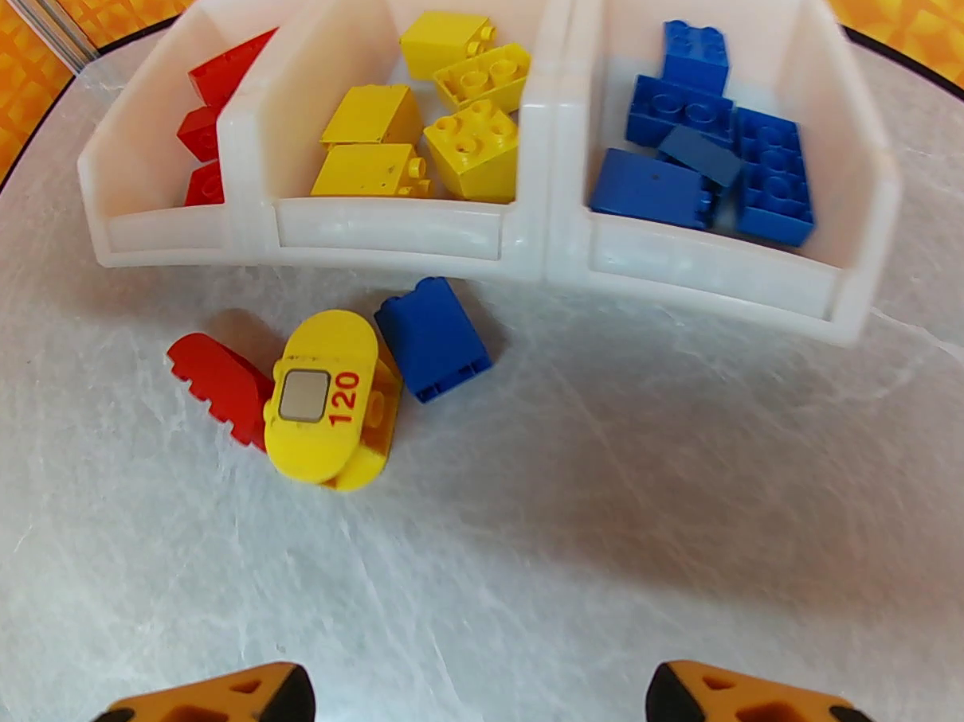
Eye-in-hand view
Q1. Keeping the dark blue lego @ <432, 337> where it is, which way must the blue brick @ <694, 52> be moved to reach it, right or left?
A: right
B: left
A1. B

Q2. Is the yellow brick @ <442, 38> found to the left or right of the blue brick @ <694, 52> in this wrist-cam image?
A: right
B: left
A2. B

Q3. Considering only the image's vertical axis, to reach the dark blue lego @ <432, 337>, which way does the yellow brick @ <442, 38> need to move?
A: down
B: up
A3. A

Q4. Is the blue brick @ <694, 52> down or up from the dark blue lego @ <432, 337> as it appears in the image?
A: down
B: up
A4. B

